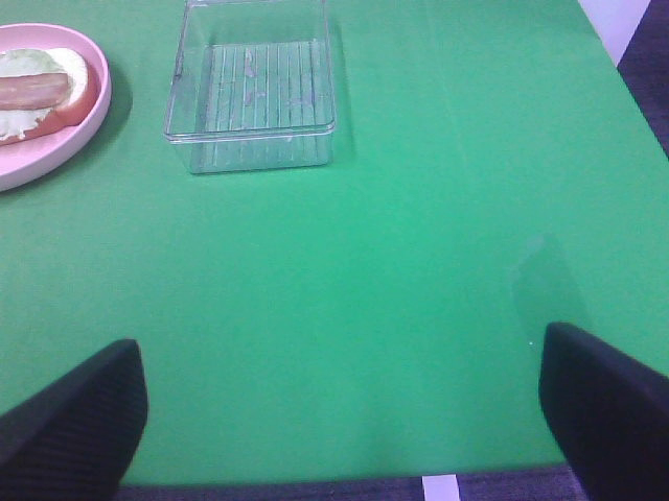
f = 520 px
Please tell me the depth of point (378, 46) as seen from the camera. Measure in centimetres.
Depth: 52.5 centimetres.
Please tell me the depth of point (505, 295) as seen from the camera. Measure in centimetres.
Depth: 36.9 centimetres.
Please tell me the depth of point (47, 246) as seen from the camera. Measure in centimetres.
Depth: 39.4 centimetres.
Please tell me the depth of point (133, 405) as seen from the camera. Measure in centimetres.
Depth: 11.2 centimetres.
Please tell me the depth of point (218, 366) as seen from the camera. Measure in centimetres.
Depth: 34.2 centimetres.
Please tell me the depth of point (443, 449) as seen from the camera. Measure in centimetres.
Depth: 31.3 centimetres.
